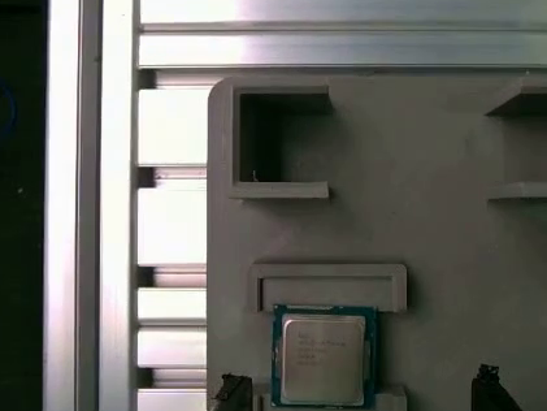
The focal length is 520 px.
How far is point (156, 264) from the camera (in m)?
0.206
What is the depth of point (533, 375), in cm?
19.6
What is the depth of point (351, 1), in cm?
20.9
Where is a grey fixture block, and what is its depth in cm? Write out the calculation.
Pixel: (377, 285)
Edges: (250, 288), (406, 288)
Size in the image = 406 - 250 = 156 px
Real size: about 5.6 cm
Distance = focal length * real size / size in the image = 520 * 5.6 / 156 = 18.7 cm
